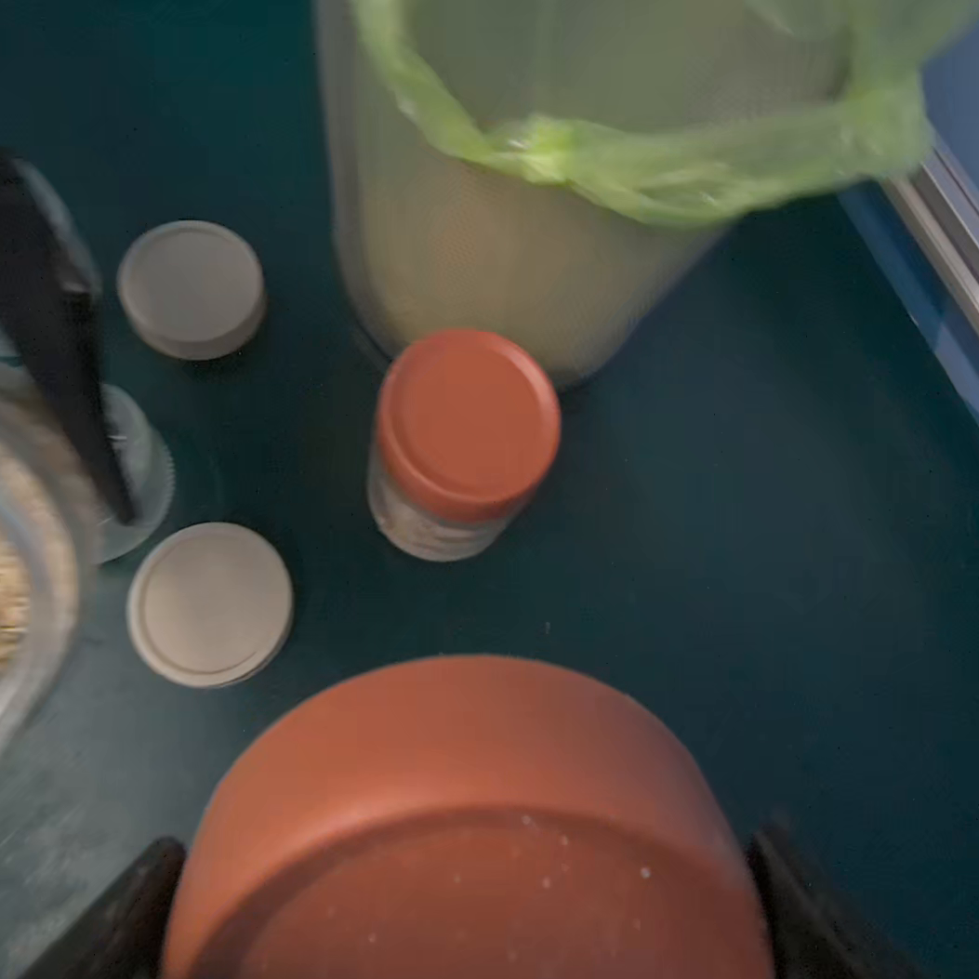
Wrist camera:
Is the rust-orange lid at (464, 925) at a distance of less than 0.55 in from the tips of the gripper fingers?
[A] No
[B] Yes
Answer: A
